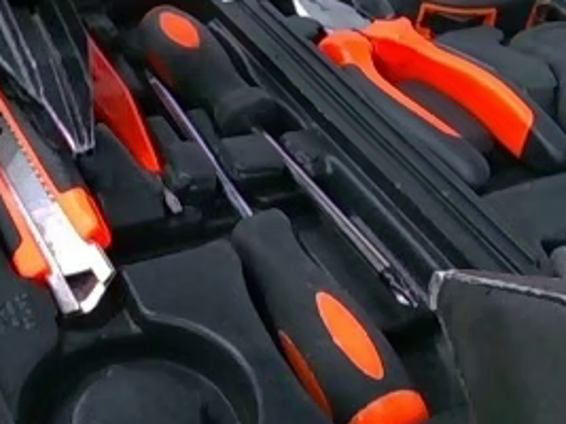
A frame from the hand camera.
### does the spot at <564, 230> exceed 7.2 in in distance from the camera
yes

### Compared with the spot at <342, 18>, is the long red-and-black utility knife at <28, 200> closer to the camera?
yes

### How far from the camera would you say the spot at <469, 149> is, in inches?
11.2 in

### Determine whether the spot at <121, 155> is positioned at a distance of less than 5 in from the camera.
no

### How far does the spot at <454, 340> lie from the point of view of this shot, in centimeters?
10.3 cm

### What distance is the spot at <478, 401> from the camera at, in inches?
3.9 in

